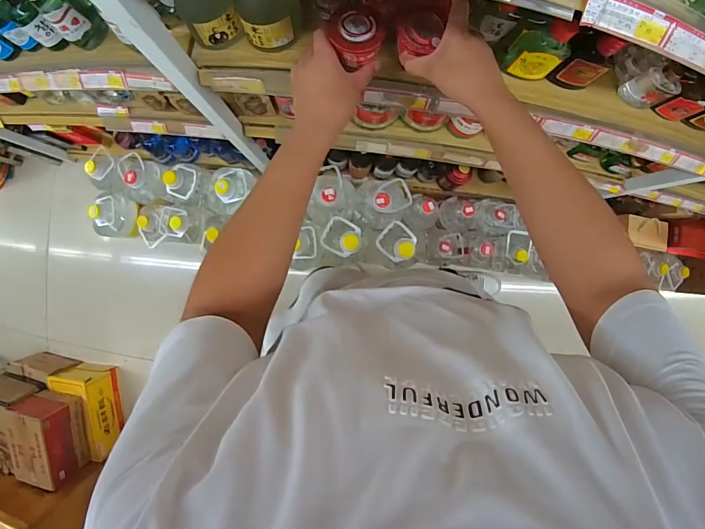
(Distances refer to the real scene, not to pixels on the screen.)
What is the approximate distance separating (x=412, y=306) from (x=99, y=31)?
2.007ft

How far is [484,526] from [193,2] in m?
0.555

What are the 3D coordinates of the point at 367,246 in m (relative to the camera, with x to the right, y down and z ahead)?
(0.051, -0.060, 1.412)

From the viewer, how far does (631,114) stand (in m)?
0.532

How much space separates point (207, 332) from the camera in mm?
359

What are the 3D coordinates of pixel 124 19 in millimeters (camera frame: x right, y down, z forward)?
(-229, -238, 327)

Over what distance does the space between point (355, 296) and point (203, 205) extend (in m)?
1.050

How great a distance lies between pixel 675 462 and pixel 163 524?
0.274 metres

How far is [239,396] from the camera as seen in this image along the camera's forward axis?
27.8 centimetres

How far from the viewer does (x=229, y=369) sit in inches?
12.70

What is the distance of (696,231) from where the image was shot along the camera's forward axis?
1118mm

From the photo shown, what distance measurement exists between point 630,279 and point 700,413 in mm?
171

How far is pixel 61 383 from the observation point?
131.3cm

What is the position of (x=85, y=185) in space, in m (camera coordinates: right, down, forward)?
(-1.174, -0.328, 1.579)

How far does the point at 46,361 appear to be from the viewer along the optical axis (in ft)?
4.487

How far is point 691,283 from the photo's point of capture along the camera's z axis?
4.992 ft

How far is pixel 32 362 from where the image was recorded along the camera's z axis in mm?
1333
